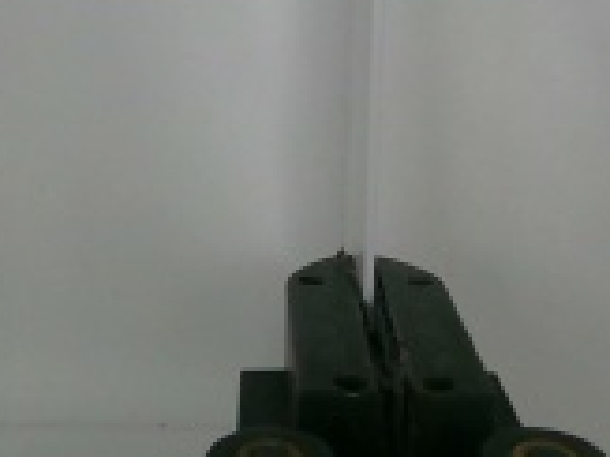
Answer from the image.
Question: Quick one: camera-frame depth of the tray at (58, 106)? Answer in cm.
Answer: It's 15.6 centimeters away.

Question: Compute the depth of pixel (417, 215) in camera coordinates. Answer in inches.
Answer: I'd estimate 6.2 inches.

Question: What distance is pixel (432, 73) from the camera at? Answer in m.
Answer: About 0.155 meters from the camera.

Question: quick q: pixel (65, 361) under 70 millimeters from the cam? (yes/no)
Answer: no

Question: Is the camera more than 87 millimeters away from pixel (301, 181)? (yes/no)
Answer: yes

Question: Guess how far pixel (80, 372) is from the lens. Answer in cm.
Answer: Pixel (80, 372) sits about 16.0 centimeters away.

